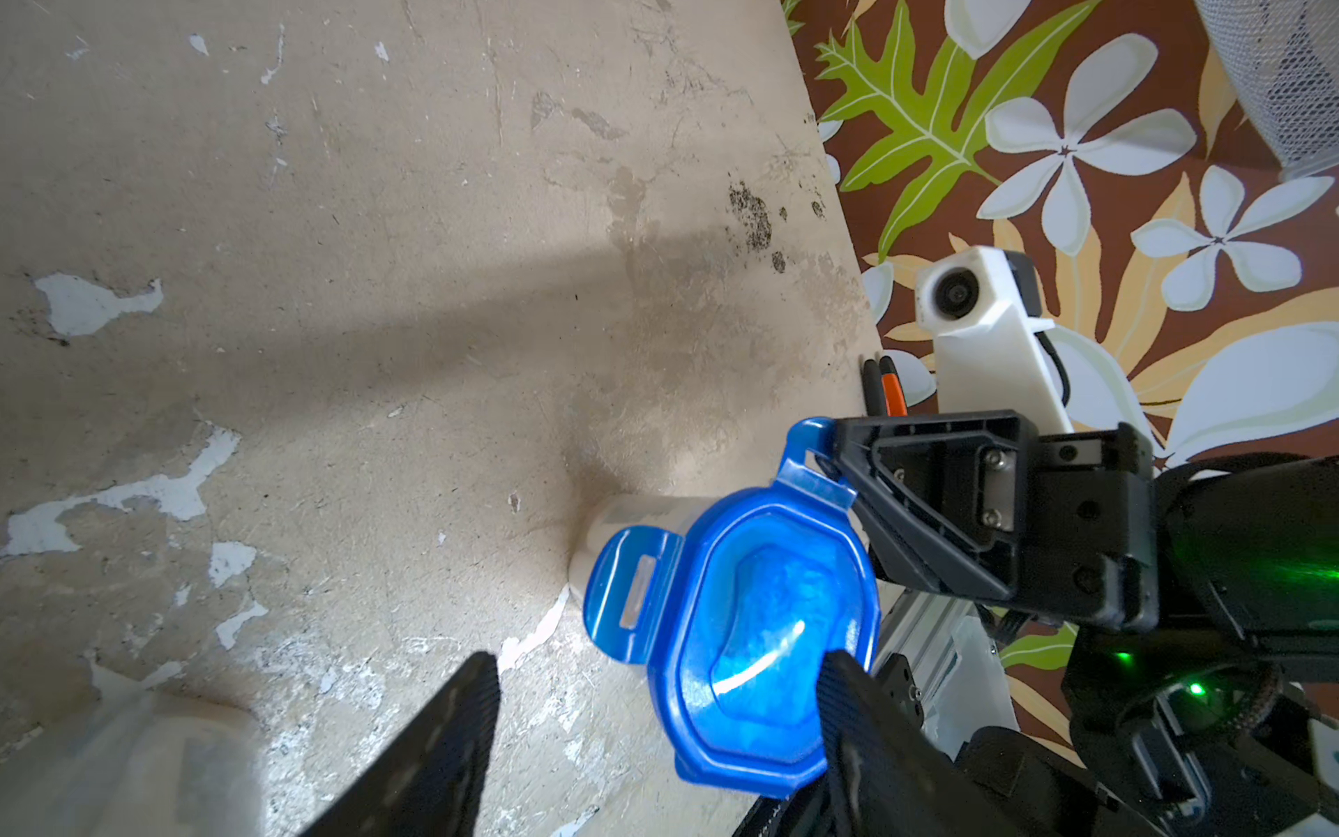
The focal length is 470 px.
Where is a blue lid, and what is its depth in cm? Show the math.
Position in the image: (760, 591)
Opposite edges: (652, 695), (869, 563)
Span in the image = √((869 - 652)² + (695 - 563)²) = 254 px
True span ≈ 8.6 cm
Depth = focal length × true span / span in the image = 470 × 8.6 / 254 = 15.9 cm
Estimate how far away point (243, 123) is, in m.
0.201
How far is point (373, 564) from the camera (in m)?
0.209
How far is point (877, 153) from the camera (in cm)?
52.7
